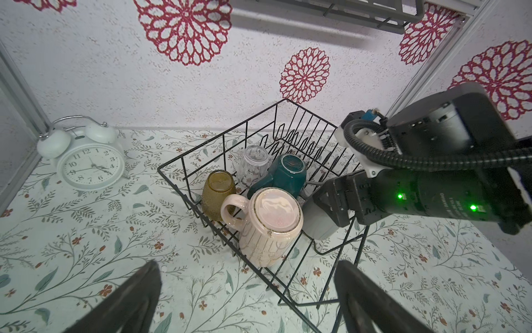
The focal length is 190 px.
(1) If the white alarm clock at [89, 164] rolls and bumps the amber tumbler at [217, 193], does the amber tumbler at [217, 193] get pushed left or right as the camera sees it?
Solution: right
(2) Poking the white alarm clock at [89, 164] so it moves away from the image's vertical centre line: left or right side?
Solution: right
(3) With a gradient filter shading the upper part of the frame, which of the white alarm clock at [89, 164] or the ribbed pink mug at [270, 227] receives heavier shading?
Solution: the white alarm clock
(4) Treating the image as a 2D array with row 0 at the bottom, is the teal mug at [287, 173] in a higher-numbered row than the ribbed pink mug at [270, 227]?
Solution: yes
